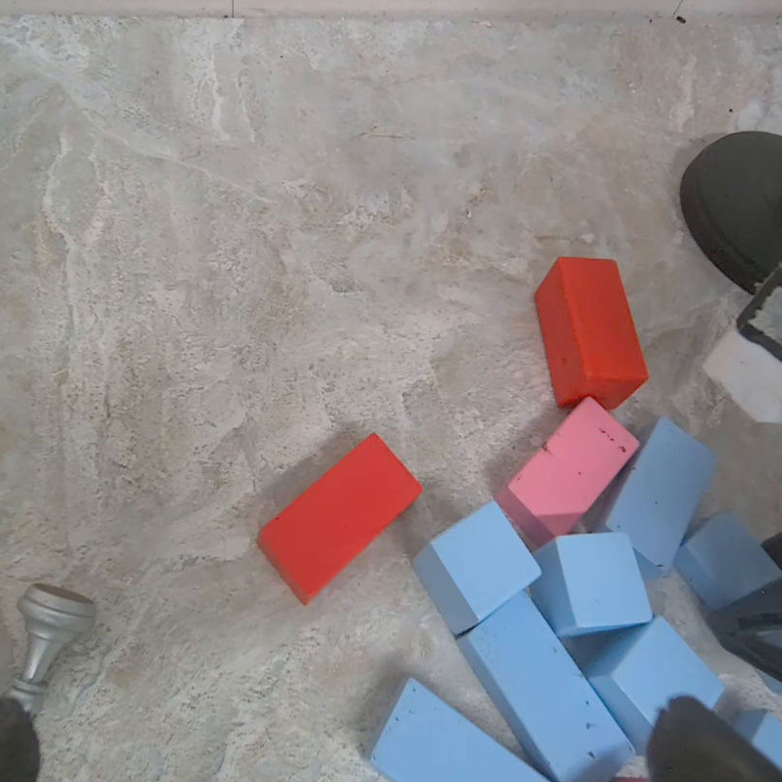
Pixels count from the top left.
How much is the width of the red block at column 324, row 531? (Unit: inches)
=> roughly 1.1 inches
The red block at column 324, row 531 from the pink brick at column 567, row 475, distance? (Unit: inches)
=> roughly 3.9 inches
Length of the red block at column 324, row 531 (longest side)? (Unit: inches)
=> roughly 2.3 inches
distance from camera to the red block at column 324, row 531? (Unit: inches)
=> roughly 9.1 inches
